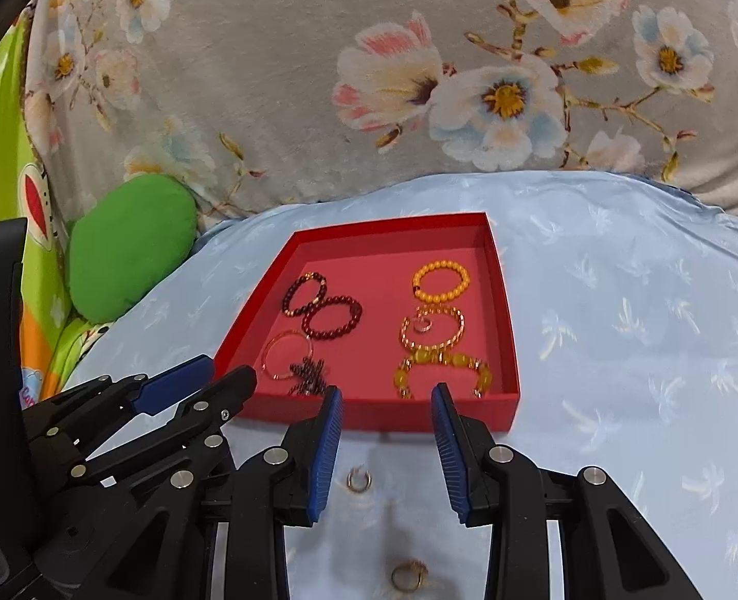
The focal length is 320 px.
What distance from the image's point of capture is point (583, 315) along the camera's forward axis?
0.251 m

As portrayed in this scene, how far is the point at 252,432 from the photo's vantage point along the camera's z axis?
24.2 centimetres

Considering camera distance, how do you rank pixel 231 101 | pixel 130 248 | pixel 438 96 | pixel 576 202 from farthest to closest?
pixel 130 248 → pixel 231 101 → pixel 438 96 → pixel 576 202

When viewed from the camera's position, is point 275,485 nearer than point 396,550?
Yes

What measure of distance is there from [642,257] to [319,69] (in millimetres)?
511

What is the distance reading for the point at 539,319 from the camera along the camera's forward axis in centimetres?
26.2

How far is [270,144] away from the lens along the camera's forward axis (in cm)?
50.1

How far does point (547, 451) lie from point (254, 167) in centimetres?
61.4

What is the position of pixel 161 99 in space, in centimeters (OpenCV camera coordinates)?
(-39.6, -38.3, 41.5)

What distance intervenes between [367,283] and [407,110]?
0.947 ft

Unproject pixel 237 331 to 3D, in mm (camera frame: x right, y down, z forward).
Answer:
(-124, 29, 282)

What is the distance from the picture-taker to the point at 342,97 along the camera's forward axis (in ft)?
1.382

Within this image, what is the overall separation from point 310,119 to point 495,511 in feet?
1.783

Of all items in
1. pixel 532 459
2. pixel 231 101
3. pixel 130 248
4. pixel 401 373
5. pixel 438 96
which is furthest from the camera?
pixel 130 248

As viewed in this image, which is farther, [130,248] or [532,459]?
[130,248]

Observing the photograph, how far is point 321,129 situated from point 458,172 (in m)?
0.243

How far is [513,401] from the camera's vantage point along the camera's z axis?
0.163 meters

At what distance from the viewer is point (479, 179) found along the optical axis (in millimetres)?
440

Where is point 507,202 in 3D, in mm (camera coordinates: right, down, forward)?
(182, -131, 380)

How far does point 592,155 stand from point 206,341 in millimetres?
648

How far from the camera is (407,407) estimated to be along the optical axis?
0.600 ft

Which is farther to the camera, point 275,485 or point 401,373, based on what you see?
point 401,373

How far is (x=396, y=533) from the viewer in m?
0.162
